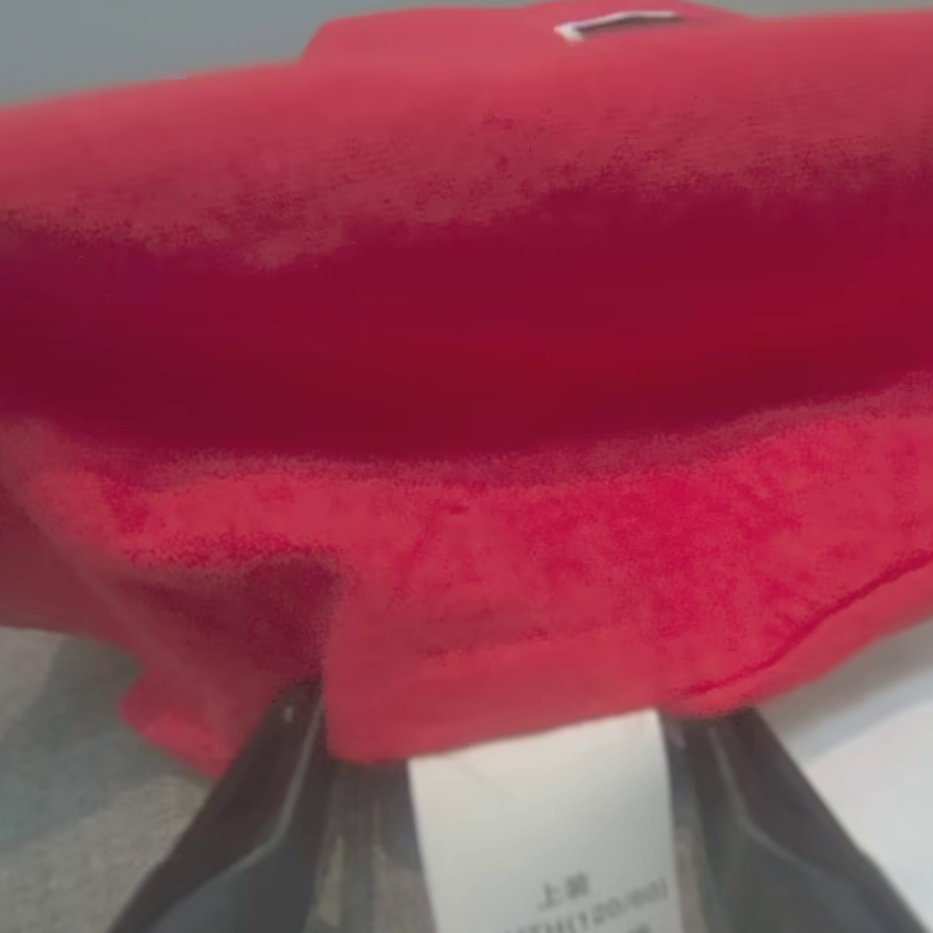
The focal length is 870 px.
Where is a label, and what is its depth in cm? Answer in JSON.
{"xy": [551, 877], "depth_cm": 8.8}
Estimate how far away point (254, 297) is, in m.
0.081
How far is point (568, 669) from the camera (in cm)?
9.0
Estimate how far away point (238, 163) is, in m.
0.076
